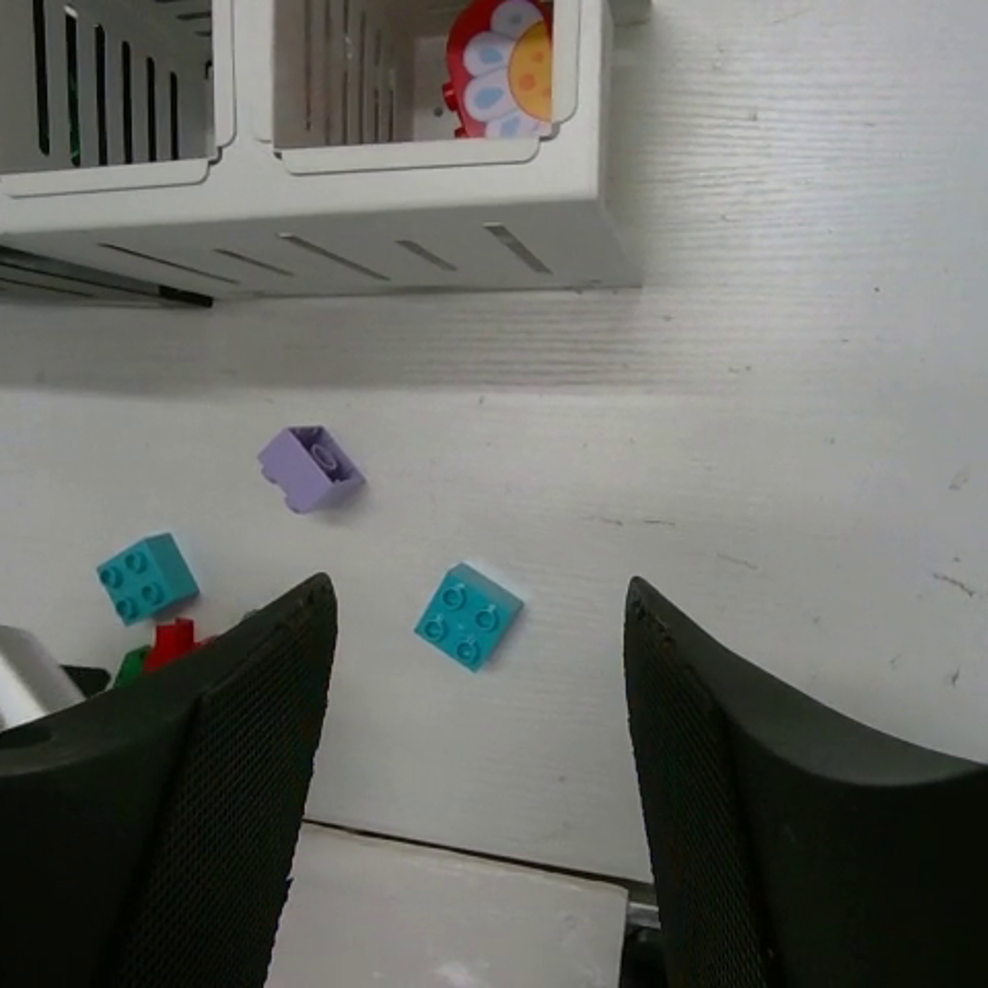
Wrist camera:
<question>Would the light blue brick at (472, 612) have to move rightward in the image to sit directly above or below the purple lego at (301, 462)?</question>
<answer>No</answer>
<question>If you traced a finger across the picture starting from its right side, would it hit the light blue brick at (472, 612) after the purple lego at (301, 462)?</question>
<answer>No</answer>
